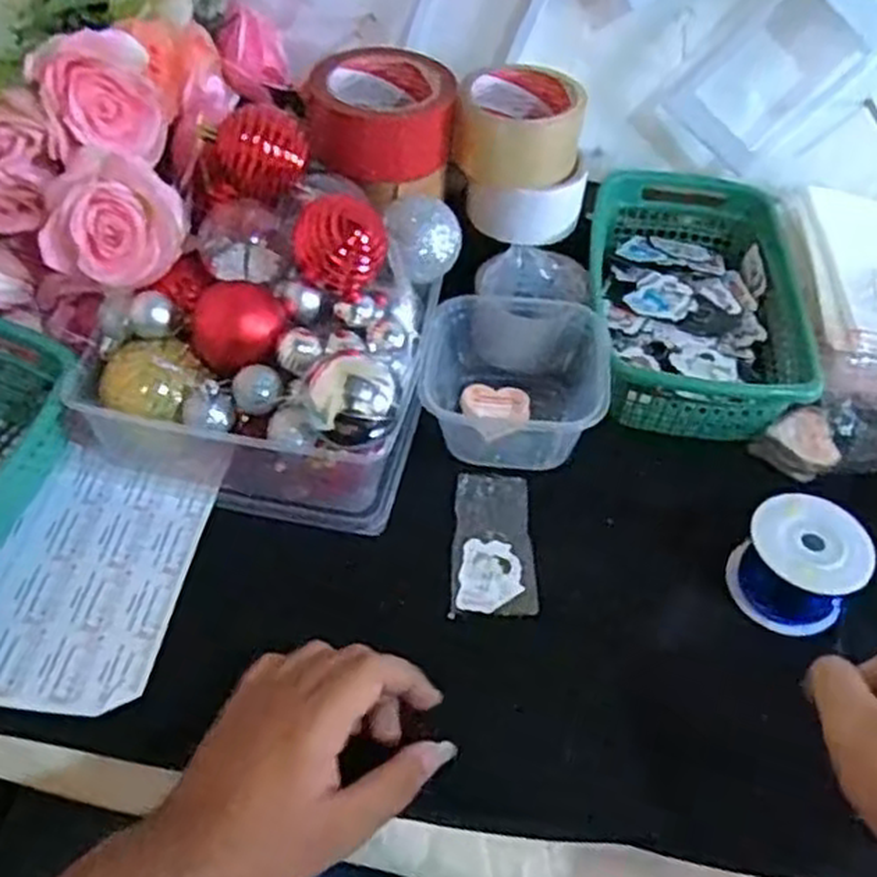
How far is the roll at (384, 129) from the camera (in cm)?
62.3
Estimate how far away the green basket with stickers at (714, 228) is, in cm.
63.7
